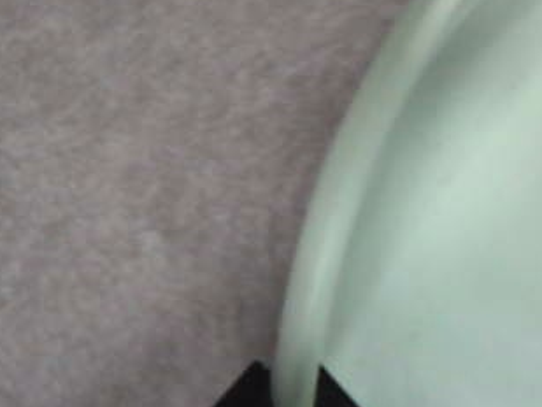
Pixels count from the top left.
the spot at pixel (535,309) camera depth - 16 centimeters
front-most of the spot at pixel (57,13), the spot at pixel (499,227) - the spot at pixel (499,227)
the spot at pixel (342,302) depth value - 14 centimeters
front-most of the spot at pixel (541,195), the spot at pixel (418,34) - the spot at pixel (418,34)
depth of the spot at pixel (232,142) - 18 centimeters
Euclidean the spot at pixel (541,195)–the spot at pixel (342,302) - 5 centimeters
